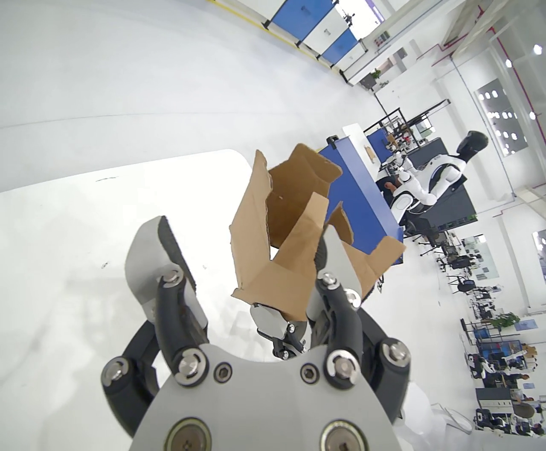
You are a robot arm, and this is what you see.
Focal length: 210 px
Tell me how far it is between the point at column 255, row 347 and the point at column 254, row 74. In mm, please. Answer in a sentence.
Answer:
The distance from the point at column 255, row 347 to the point at column 254, row 74 is 2994 millimetres.
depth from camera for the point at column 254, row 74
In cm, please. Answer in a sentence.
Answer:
The point at column 254, row 74 appears at a camera distance of 246.6 centimetres.
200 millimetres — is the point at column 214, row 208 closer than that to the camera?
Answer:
No
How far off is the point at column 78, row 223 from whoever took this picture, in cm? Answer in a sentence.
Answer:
In camera coordinates, the point at column 78, row 223 has a depth of 28.3 centimetres.
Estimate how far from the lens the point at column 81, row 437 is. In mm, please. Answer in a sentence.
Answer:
In camera coordinates, the point at column 81, row 437 has a depth of 207 millimetres.
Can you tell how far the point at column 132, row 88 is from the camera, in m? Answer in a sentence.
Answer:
From where the picture was taken, the point at column 132, row 88 is about 1.242 metres away.
